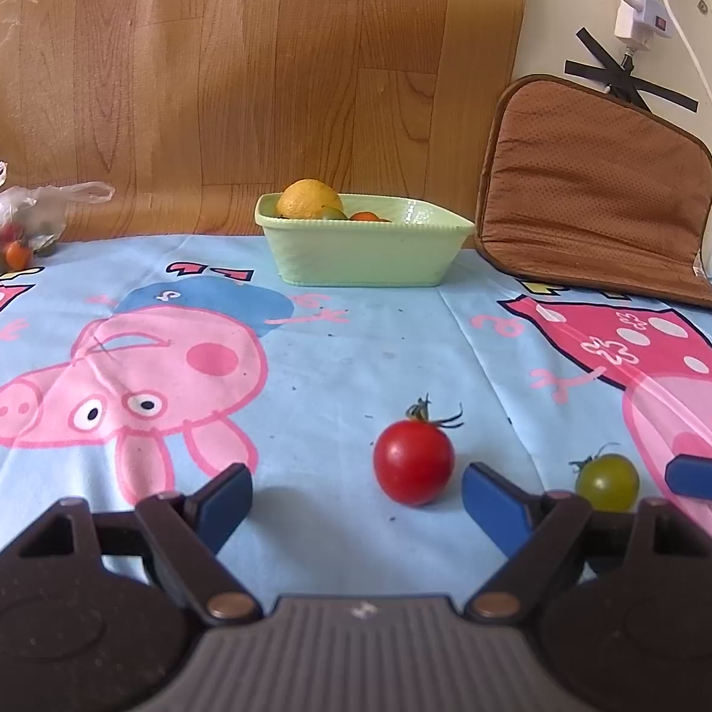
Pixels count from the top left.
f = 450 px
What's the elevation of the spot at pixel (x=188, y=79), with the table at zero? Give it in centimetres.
17.3 cm
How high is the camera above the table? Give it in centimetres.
12.5 cm
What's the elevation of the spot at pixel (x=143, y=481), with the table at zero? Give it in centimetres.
0.0 cm
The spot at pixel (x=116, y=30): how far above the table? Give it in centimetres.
25.1 cm
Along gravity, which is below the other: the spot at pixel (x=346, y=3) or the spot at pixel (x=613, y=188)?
the spot at pixel (x=613, y=188)
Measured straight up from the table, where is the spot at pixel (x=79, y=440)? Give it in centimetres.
0.0 cm
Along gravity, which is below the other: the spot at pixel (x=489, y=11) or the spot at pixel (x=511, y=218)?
the spot at pixel (x=511, y=218)
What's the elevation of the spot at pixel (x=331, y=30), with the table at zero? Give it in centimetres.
22.6 cm
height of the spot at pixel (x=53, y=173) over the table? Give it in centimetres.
7.7 cm
